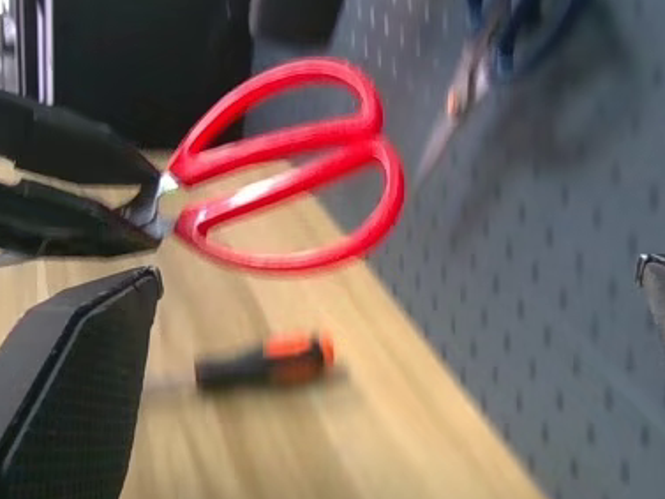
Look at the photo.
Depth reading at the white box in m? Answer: I can't see the white box here.
Would you say the screwdriver lies more than 0.3 metres from where the camera is? Answer: Yes
